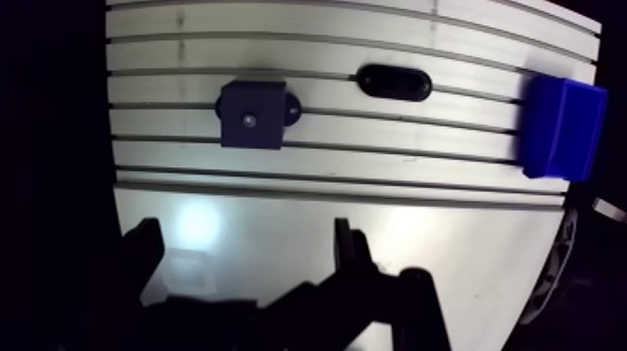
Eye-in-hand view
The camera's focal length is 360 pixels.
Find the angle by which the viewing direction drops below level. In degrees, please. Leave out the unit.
70

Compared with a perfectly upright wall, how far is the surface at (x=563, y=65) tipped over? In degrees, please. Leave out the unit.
90

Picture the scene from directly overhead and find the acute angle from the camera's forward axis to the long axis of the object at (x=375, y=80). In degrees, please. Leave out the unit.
85

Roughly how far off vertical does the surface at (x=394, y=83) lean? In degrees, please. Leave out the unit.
70

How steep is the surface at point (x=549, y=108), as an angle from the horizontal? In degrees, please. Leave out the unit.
86

